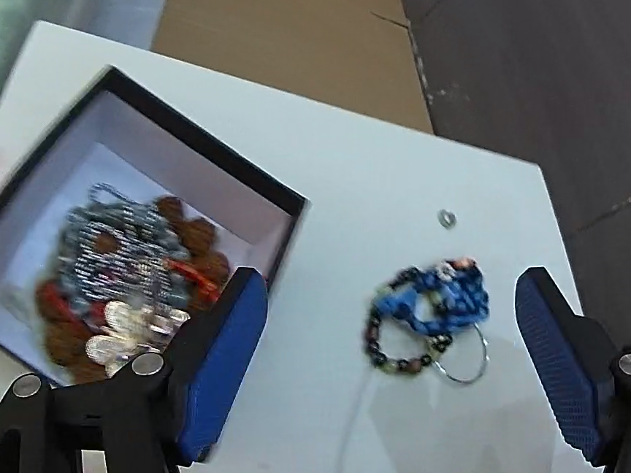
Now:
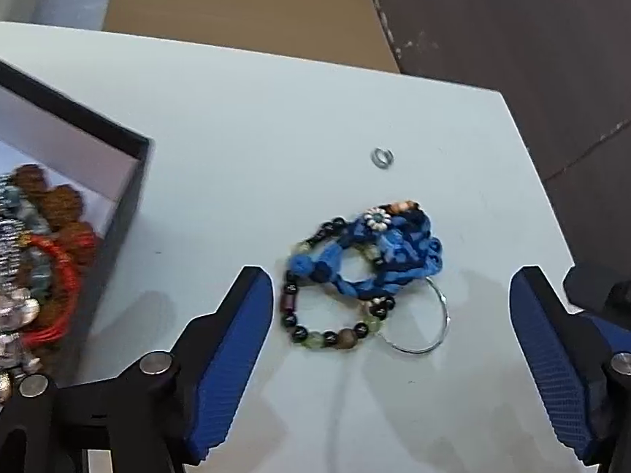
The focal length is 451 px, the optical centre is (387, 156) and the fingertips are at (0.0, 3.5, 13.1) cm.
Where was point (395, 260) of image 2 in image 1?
[456, 306]
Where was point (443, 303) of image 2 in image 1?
[484, 345]
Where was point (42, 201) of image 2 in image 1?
[183, 231]
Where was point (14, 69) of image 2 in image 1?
[180, 116]
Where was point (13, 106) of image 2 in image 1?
[159, 141]
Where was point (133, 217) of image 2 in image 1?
[282, 262]
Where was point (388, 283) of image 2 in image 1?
[450, 325]
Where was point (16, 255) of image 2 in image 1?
[162, 278]
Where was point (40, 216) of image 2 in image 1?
[181, 244]
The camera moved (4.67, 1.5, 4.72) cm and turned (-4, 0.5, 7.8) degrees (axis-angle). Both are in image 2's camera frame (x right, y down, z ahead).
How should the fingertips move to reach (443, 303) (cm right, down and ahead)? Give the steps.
Match in image 1: (484, 345)
Lens distortion: too large to triangulate
Depth by eye ~ 23.9 cm
Right of the camera ~ 3.1 cm
Down from the camera ~ 8.2 cm
From the fingertips = (right, down, depth) - fingertips = (3.1, 8.2, 23.9) - (0.0, 3.5, 13.1) = (3.1, 4.7, 10.8) cm
Is that point where the fingertips would close? no
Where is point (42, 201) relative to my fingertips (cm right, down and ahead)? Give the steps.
Match in image 1: (183, 231)
Lens distortion: too large to triangulate
Depth by eye ~ 13.8 cm
Right of the camera ~ -13.5 cm
Down from the camera ~ 1.8 cm
From the fingertips = (right, down, depth) - fingertips = (-13.5, 1.8, 13.8) - (0.0, 3.5, 13.1) = (-13.5, -1.7, 0.7) cm
Is that point where the fingertips would close? no
